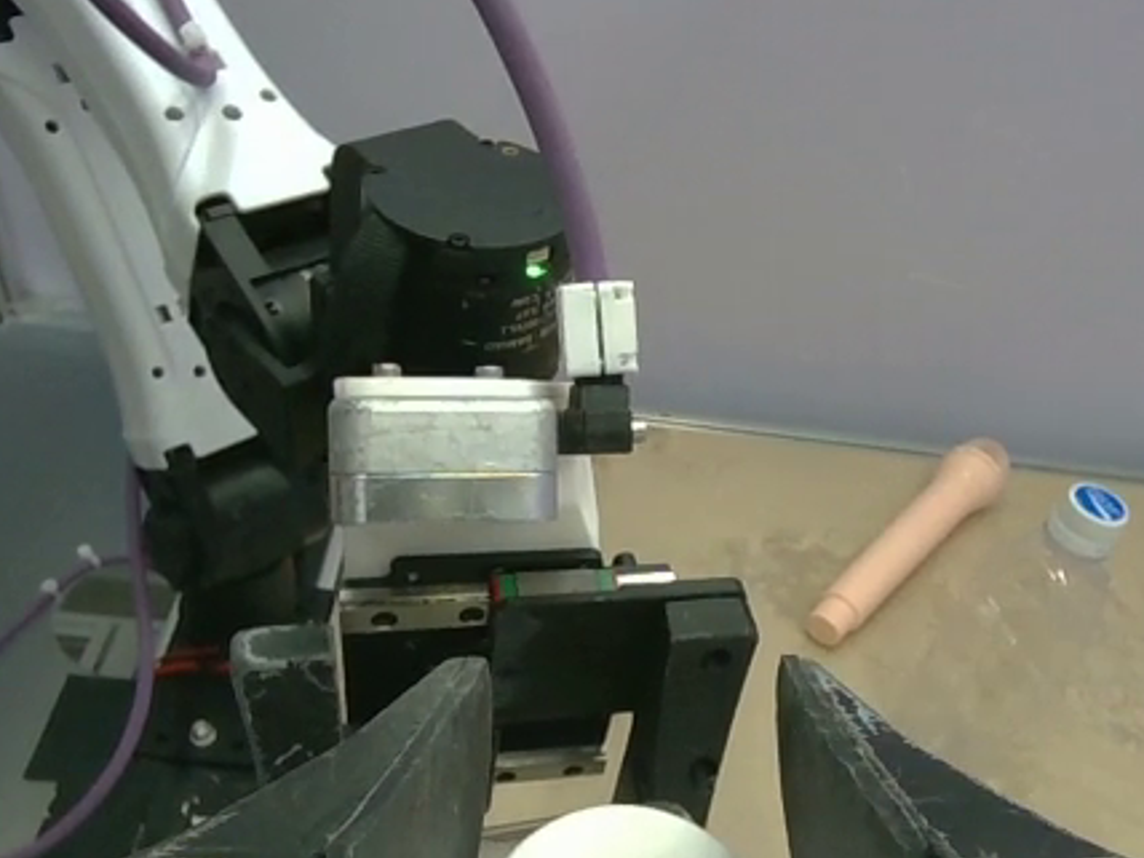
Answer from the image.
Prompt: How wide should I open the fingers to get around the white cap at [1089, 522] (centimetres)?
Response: 3.1 cm

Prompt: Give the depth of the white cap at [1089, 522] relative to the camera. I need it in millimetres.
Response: 484 mm

